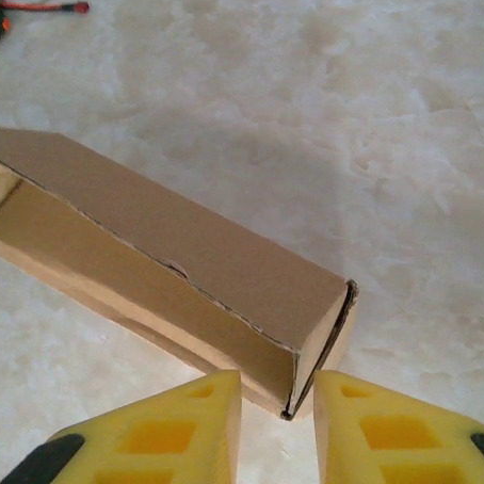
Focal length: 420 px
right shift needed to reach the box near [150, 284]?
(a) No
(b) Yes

a

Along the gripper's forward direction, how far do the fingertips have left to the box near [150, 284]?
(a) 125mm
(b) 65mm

b

